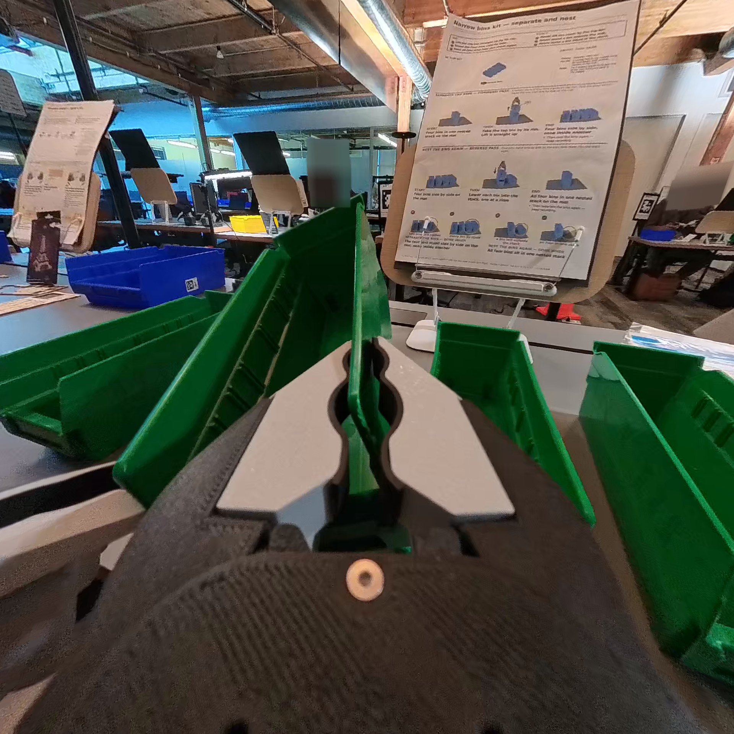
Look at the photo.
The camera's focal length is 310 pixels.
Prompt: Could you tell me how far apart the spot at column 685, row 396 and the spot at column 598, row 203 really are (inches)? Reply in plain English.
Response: It's about 10.9 inches.

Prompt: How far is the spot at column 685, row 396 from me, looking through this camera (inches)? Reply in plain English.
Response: 13.6 inches, roughly.

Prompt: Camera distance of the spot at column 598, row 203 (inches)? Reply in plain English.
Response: Close to 17.0 inches.

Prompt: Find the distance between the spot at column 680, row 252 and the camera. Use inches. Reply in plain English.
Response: I'd estimate 135.5 inches.

